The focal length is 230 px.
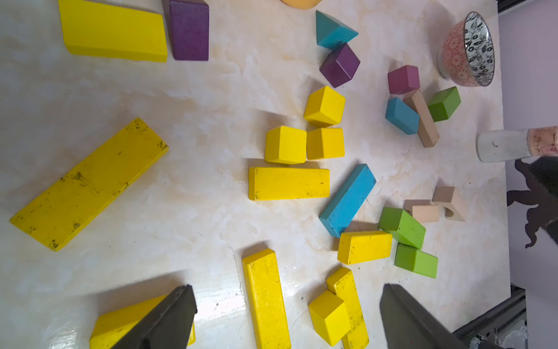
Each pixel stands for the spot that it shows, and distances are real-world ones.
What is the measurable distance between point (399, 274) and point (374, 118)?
0.705 feet

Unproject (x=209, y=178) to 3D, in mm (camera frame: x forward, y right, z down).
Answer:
(208, -61, 3)

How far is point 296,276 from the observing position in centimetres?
24.9

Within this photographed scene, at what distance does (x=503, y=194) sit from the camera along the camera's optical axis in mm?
550

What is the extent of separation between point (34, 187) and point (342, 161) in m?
0.28

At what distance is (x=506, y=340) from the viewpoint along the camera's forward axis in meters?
0.51

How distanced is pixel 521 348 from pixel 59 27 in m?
0.97

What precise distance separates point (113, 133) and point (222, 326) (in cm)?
17.5

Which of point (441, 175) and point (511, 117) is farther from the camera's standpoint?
point (511, 117)

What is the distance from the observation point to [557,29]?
0.55 meters

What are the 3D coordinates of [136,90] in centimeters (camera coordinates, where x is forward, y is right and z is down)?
(18.2, -11.0, -6.1)

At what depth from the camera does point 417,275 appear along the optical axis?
0.36 metres

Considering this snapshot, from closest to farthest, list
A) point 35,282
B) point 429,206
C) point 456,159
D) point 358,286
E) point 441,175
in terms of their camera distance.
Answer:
point 35,282 < point 358,286 < point 429,206 < point 441,175 < point 456,159

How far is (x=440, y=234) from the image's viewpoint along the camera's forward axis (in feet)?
1.30

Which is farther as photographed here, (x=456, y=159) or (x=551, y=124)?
(x=551, y=124)

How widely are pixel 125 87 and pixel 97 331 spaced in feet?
0.51

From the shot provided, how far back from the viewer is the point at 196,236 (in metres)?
0.20

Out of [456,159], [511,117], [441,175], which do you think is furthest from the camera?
[511,117]

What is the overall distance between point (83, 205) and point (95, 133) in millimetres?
49

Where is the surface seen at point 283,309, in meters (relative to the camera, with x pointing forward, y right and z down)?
(0.223, 0.005, 0.121)

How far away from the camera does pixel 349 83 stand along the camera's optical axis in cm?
29.9

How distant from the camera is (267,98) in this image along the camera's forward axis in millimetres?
238
